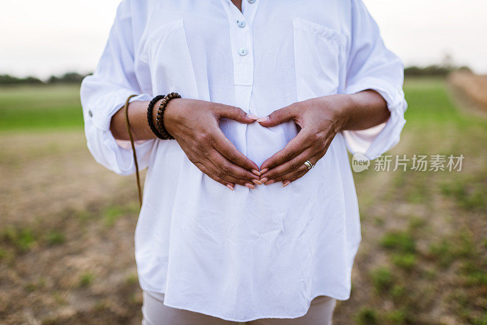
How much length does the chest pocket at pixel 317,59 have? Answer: Around 11.8cm.
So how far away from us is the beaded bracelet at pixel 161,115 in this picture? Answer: Around 65.1cm.
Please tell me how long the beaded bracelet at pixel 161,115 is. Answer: Around 6.5cm.
